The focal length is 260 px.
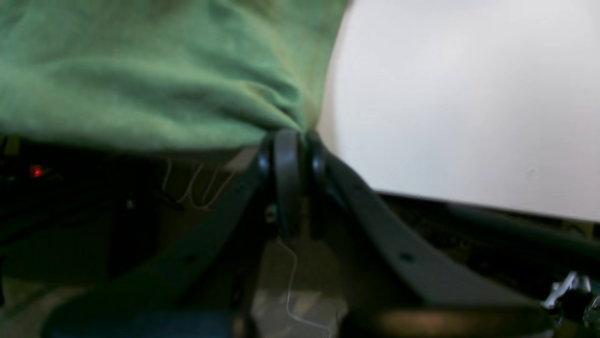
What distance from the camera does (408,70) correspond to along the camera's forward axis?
174mm

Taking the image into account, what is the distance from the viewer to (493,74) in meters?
0.195

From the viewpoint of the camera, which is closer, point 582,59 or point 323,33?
point 323,33

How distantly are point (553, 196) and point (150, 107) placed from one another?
32.7 centimetres

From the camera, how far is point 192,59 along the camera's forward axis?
0.135 m

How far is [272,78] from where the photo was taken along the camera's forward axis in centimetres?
13.6

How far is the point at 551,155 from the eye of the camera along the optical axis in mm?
223

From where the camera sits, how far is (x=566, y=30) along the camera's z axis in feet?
0.697

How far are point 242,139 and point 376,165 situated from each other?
0.303ft

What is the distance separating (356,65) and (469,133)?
0.106m

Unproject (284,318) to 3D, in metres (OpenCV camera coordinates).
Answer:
(-0.056, 0.516, 0.889)

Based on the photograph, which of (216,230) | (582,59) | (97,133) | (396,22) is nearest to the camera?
(216,230)

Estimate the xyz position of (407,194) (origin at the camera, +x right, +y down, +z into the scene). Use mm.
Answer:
(77, 18, 185)

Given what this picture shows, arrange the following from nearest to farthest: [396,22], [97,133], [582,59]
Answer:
[97,133] → [396,22] → [582,59]

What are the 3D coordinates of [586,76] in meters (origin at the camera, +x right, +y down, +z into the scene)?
(0.257, -0.084, 0.226)

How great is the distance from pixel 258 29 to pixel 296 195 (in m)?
0.096

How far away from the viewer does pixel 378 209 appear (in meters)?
0.074

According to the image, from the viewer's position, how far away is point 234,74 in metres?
0.137

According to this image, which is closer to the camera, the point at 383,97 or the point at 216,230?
the point at 216,230

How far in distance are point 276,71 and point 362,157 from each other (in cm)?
7.8

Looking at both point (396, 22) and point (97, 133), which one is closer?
point (97, 133)

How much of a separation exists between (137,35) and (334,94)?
0.368 ft

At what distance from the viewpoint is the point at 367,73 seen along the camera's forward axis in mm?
166
